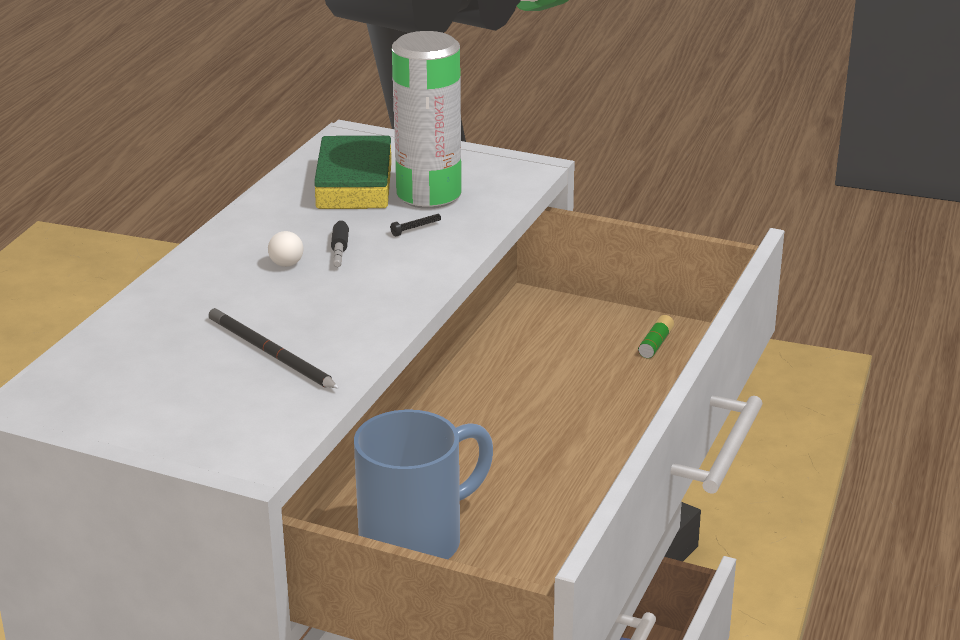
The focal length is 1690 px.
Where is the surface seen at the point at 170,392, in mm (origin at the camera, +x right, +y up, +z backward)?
(-207, -48, -1128)

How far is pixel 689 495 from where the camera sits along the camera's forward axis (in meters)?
1.811

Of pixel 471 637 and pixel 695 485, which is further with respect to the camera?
pixel 695 485

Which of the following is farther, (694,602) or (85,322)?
(694,602)

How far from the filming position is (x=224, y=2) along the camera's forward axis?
5.278 meters

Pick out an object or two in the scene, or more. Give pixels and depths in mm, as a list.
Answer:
- sponge [353, 172]: 1361 mm
- plug [339, 241]: 1292 mm

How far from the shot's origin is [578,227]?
1.429 meters

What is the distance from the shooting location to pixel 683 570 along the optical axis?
5.114 feet

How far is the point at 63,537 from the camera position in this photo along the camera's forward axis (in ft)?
3.653

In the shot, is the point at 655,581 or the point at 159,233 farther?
the point at 159,233

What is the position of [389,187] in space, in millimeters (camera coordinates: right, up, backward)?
(-75, 109, -1396)

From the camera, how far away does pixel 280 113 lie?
4.528 metres

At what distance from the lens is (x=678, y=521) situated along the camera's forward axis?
1539mm

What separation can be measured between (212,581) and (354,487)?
172 mm

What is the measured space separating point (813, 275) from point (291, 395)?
108.68 inches

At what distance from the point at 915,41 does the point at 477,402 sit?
9.361 ft

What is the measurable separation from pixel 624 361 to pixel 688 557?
42.0cm

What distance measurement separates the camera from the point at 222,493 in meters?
1.033
